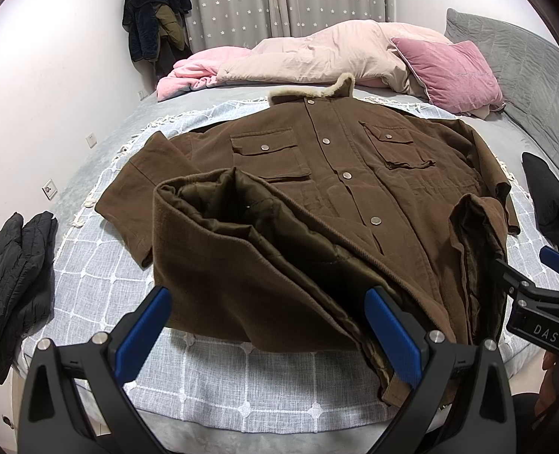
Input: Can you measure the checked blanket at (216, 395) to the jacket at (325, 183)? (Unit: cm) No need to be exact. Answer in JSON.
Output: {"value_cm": 30}
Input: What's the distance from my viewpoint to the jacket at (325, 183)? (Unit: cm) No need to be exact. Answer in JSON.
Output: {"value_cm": 32}
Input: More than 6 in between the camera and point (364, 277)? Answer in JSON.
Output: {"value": false}
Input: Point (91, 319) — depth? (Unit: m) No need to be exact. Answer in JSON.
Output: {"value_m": 0.21}
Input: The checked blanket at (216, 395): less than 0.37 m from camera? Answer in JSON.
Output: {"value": true}
